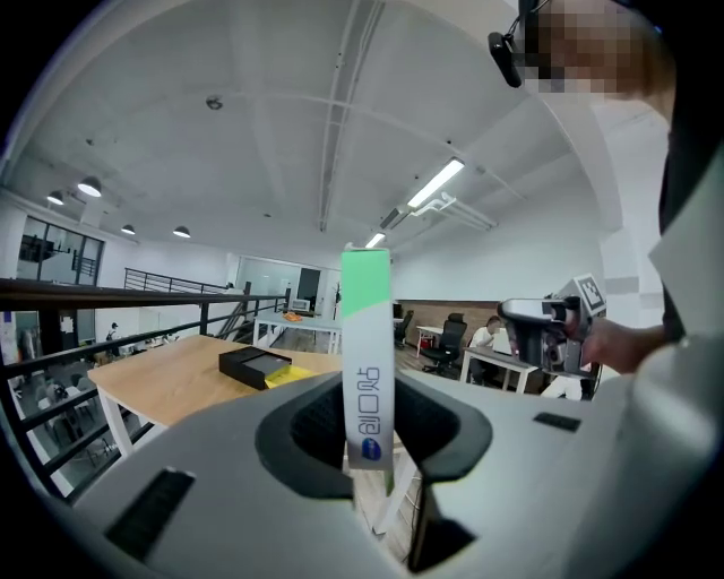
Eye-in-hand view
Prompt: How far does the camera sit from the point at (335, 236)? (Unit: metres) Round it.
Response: approx. 5.85 m

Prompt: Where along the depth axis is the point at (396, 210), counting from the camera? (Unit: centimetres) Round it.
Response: approx. 293 cm

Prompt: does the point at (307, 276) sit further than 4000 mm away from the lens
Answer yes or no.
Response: yes

